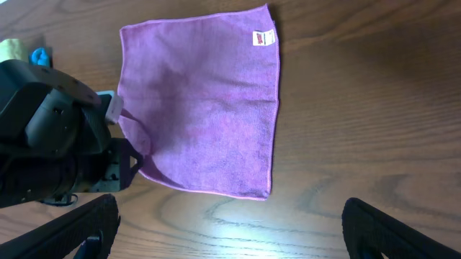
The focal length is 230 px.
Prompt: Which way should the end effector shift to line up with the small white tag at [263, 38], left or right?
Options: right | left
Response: right

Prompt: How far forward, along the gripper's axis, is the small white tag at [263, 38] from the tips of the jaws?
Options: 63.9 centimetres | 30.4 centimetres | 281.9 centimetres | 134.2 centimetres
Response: 30.4 centimetres

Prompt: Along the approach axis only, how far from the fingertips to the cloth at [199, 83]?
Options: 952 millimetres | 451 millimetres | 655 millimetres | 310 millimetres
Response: 310 millimetres

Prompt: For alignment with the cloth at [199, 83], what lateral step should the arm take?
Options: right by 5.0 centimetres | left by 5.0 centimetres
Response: left by 5.0 centimetres

